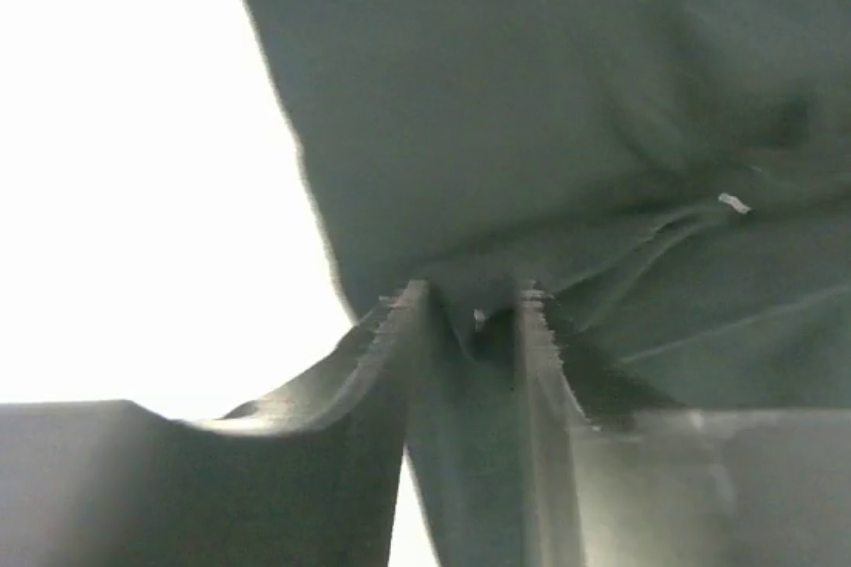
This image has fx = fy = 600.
Under 19 centimetres from my fingertips to the single black t-shirt @ (x=613, y=82)?
=> Yep.
